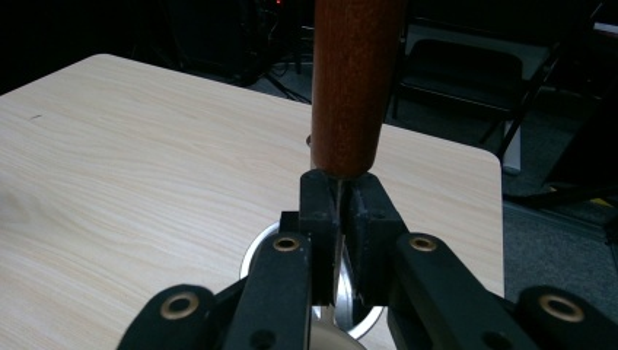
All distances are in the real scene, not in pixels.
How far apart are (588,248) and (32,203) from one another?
1492mm

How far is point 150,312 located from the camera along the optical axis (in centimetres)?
5.5

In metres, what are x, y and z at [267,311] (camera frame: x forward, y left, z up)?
(0.053, 0.007, -0.023)

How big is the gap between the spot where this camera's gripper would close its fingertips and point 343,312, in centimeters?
22.0

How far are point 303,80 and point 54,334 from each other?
1.676m

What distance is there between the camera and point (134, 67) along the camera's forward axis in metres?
0.621

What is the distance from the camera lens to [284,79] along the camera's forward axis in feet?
5.861

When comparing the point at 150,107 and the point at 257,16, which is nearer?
the point at 150,107

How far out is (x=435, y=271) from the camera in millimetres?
62

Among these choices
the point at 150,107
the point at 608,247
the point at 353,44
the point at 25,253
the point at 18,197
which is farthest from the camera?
the point at 608,247

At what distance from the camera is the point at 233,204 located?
0.383 m

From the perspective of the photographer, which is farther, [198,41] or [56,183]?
[198,41]

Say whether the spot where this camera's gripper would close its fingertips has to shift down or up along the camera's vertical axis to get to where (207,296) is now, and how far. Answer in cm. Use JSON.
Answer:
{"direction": "down", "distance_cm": 1.6}

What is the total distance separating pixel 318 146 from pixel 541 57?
1.442m

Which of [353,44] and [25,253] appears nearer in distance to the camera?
[353,44]

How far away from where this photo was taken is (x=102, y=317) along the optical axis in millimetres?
286

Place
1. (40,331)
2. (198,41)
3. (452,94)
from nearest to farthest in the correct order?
(40,331) → (452,94) → (198,41)

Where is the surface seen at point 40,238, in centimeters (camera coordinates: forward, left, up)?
(34.4, 29.3, -7.0)

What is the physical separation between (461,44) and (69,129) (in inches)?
51.08

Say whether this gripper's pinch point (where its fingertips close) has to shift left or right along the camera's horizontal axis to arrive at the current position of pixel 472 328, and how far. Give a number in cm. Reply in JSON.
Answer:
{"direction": "right", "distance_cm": 1.7}

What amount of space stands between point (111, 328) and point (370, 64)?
0.323 metres

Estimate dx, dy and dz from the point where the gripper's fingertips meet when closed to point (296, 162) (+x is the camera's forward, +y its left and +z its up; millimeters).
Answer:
(326, 25, 23)

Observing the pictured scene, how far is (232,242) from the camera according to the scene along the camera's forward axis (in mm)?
346

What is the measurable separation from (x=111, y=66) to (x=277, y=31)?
4.315ft

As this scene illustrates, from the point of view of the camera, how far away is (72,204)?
0.377 meters

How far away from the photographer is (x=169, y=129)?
486mm

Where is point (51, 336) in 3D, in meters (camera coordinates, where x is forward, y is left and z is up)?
(0.274, 0.223, -0.140)
